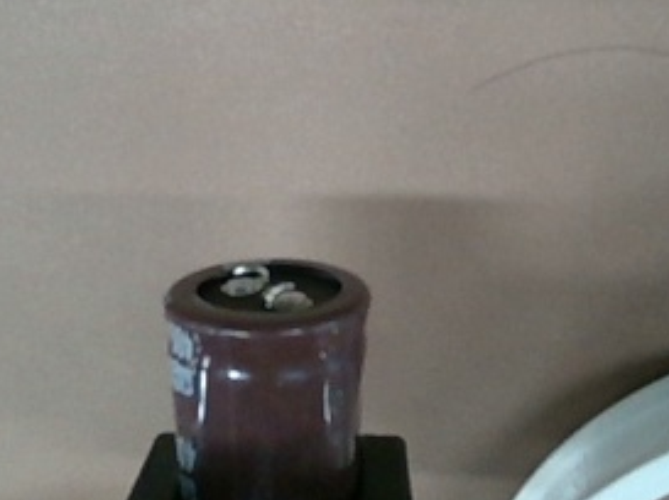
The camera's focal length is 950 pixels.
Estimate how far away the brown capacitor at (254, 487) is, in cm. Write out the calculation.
Actual size ≈ 2.4 cm
Edge pixels: (182, 487), (354, 487)
Apparent size = 354 − 182 = 172 px
Distance = focal length × actual size ÷ apparent size = 950 × 2.4 ÷ 172 = 13.3 cm
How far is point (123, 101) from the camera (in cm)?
18.8
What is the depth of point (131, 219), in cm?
19.6
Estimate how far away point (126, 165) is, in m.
0.192
